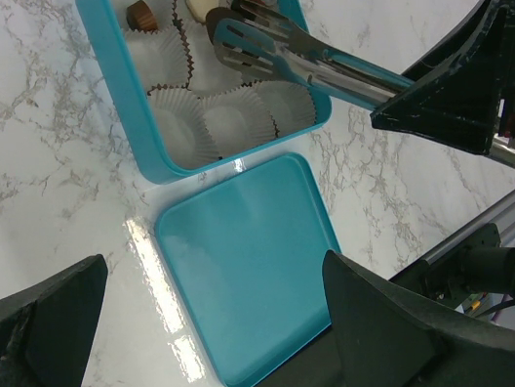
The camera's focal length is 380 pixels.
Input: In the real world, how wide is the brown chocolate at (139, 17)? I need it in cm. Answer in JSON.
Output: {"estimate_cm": 2.1}
